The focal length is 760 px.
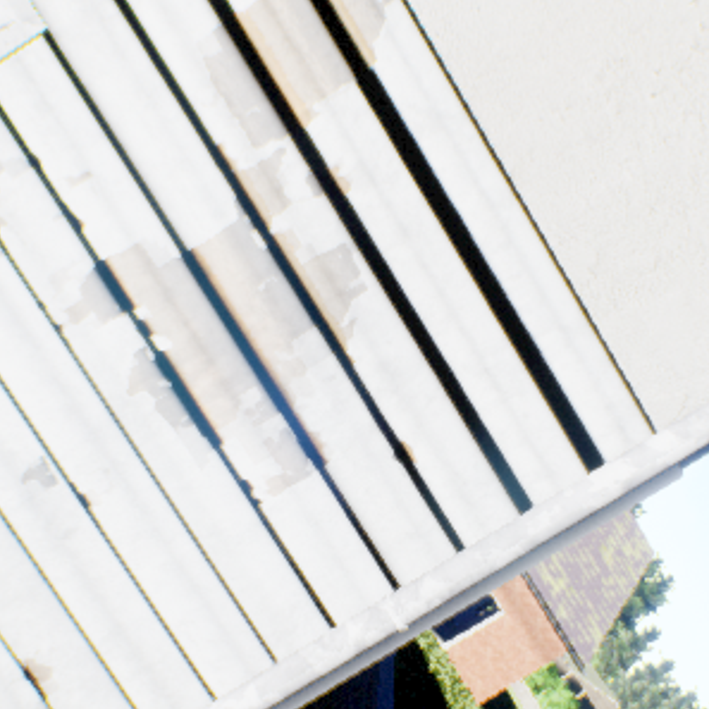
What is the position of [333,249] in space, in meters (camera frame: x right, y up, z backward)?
(-0.05, 0.30, -2.38)

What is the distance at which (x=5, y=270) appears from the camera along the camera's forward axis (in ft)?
8.01

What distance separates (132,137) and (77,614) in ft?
4.80

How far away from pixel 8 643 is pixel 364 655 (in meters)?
1.13

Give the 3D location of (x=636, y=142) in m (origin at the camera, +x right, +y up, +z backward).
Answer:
(0.84, 0.61, -2.34)

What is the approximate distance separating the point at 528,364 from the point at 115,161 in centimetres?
137

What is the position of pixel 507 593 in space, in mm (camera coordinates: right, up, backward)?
(4595, -7166, -21710)

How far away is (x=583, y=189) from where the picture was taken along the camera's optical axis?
7.69 feet

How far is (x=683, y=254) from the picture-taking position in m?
2.31

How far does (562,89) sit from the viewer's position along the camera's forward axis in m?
2.37

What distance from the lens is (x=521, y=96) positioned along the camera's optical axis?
2373 millimetres

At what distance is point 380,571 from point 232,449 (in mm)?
595

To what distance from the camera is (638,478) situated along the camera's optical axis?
2156mm

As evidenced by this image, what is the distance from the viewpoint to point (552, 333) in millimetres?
2326

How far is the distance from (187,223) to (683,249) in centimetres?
149

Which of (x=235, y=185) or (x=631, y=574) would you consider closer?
(x=235, y=185)

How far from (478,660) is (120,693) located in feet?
70.3

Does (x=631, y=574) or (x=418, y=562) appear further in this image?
(x=631, y=574)

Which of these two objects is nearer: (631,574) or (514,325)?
(514,325)

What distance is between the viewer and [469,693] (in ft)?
66.4

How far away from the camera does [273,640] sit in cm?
232
